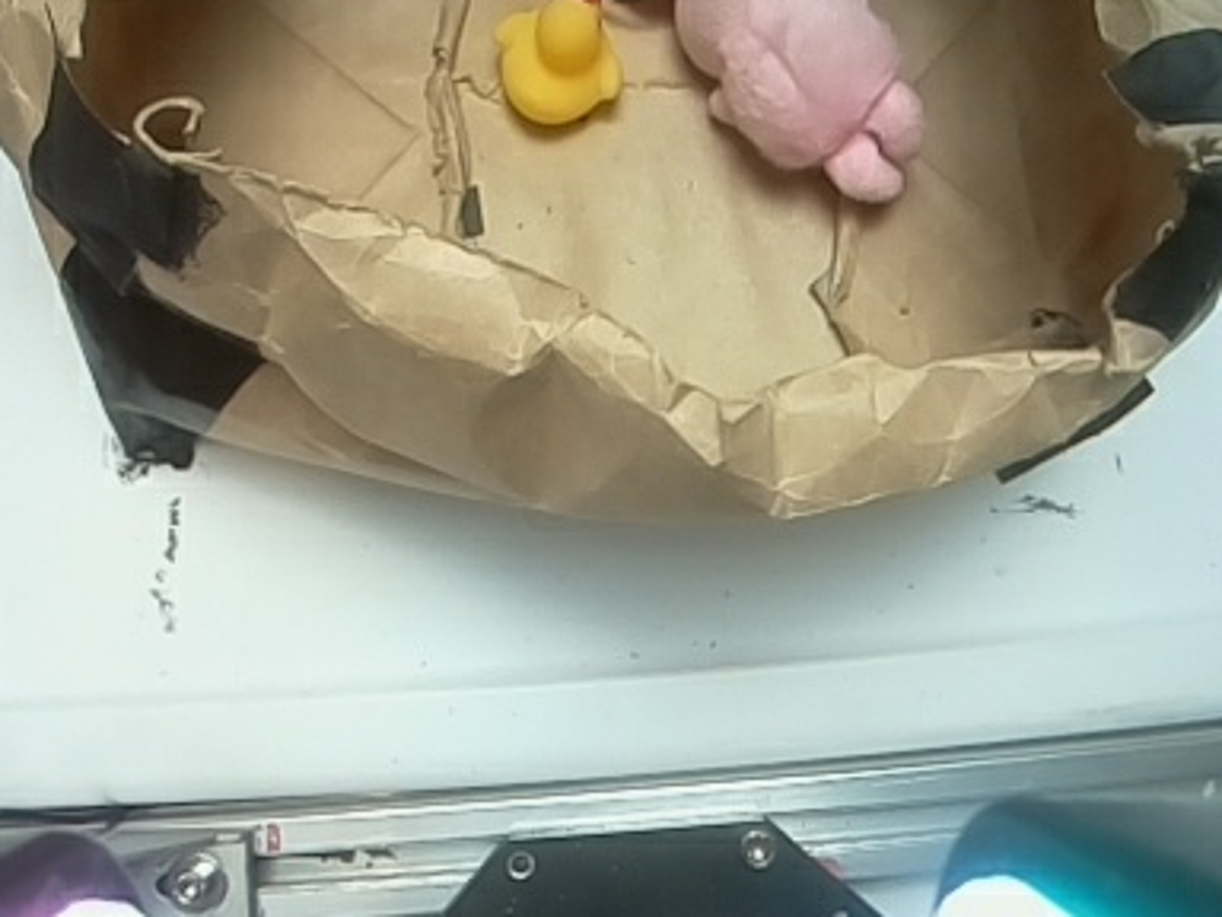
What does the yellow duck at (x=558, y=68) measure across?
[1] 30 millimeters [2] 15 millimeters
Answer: [1]
